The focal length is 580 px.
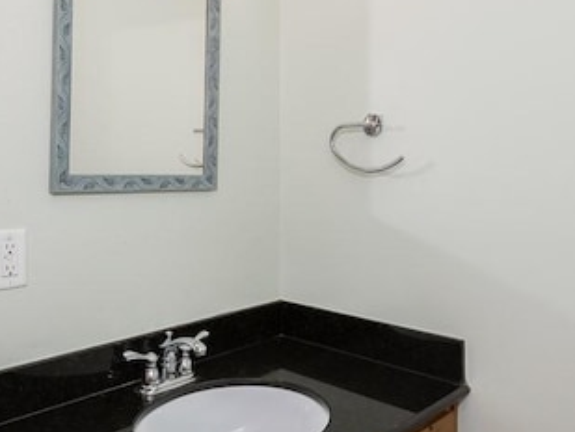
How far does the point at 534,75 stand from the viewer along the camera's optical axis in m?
1.42

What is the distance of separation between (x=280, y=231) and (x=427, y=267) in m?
0.52

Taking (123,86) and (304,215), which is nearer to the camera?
(123,86)

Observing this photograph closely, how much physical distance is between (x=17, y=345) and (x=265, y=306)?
0.81 meters

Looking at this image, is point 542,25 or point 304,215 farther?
point 304,215

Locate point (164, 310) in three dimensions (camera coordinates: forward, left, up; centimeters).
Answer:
(158, 34, -25)

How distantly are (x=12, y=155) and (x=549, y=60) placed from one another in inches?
49.5

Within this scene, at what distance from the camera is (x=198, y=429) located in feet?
4.84

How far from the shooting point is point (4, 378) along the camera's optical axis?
124cm

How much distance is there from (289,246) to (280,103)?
472 millimetres

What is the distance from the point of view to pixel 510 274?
4.93ft

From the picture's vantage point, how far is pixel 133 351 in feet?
4.84

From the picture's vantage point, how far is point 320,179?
1.82 meters

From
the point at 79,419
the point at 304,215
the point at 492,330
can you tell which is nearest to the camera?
the point at 79,419

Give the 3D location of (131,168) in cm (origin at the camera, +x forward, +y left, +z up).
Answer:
(146, 40, 12)

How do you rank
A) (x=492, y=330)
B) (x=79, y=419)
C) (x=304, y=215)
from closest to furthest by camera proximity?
1. (x=79, y=419)
2. (x=492, y=330)
3. (x=304, y=215)

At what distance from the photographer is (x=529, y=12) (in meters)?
1.42

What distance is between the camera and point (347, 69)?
1731mm

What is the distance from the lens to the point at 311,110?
1.82 metres

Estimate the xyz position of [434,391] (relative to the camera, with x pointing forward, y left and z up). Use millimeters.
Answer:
(1541, -363, -436)

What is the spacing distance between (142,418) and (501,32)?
4.14ft

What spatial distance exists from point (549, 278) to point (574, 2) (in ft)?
2.12

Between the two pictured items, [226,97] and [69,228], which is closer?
[69,228]
